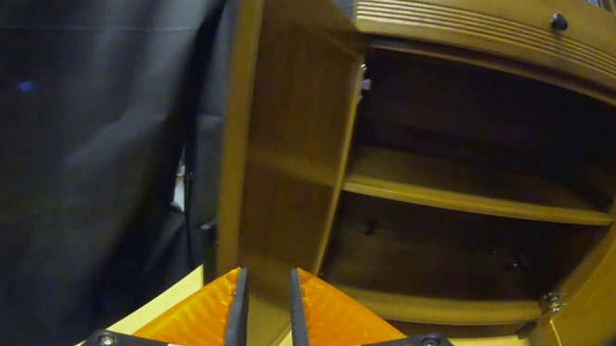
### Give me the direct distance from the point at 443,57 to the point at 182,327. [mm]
248 mm.

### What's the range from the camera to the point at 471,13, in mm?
176 mm.

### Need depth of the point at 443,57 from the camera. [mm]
200 mm.

